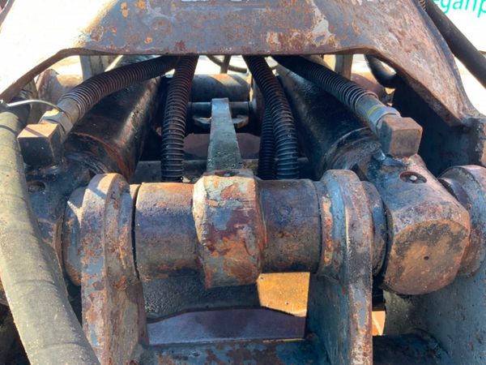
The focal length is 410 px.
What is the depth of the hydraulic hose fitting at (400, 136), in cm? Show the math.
Opposite edges: (378, 134), (422, 134)
Physical size ≈ 6.1 cm
Size in pixels = 422 - 378 = 44 px
Distance = focal length · physical size / size in pixels = 410 · 6.1 / 44 = 56.8 cm
